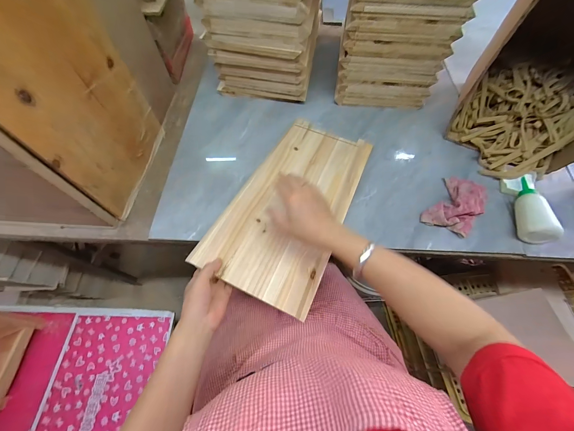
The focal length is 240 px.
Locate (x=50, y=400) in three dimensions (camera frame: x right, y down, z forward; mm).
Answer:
(-581, 453, 601)

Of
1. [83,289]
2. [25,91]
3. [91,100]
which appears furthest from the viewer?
[83,289]

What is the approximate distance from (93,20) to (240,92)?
1.146ft

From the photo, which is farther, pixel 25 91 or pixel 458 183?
pixel 458 183

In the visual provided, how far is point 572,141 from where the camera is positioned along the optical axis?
54.9 cm

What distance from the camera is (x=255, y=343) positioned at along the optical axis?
1.562 ft

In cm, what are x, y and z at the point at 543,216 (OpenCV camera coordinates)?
(51.5, 0.2, 49.1)

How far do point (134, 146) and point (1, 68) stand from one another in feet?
0.84

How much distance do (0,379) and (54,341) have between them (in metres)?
0.11

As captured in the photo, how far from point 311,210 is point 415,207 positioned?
31.1 cm

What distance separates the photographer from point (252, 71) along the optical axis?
65.5 cm

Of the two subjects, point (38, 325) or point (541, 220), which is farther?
point (38, 325)

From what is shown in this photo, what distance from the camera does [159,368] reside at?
0.34 m

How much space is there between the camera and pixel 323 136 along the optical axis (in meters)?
0.61

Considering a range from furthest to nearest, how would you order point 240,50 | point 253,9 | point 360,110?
point 360,110 → point 240,50 → point 253,9

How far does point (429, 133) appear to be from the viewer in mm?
666

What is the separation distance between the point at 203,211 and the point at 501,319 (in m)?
0.75

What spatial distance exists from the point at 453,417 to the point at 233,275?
1.145ft

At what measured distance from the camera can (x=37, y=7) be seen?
1.145 ft

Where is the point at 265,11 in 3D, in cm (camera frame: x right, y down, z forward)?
(-4.6, -42.9, 51.4)

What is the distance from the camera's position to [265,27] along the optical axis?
1.778ft

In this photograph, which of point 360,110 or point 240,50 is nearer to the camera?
point 240,50

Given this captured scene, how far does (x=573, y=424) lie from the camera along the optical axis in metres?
0.17
